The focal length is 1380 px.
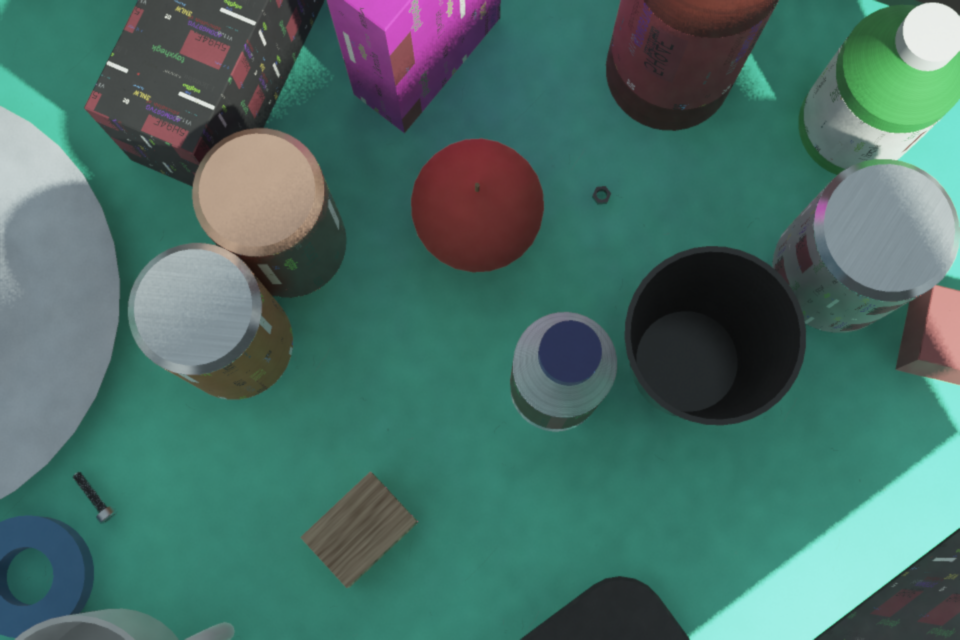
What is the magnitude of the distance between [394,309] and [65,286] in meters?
0.189

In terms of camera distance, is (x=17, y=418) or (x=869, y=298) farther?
(x=17, y=418)

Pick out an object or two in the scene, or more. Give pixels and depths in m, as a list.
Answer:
- block (359,530): 0.756 m

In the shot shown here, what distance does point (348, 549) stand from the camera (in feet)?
2.474

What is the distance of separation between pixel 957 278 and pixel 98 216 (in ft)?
1.634

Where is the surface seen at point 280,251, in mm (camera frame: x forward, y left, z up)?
(683, 99, 34)

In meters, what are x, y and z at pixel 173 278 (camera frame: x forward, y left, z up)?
(0.677, 0.151, 0.020)

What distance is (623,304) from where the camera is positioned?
0.798 metres

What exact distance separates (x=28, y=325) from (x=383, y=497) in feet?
0.755

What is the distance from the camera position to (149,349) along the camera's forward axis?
0.672 m

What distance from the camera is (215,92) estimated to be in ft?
2.350

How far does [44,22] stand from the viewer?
827mm

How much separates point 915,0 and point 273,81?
380 millimetres

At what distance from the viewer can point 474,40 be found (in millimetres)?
809

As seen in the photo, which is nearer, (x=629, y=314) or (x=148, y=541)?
(x=629, y=314)

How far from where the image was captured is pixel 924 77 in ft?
2.254

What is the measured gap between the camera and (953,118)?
32.13 inches

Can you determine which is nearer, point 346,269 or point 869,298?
point 869,298
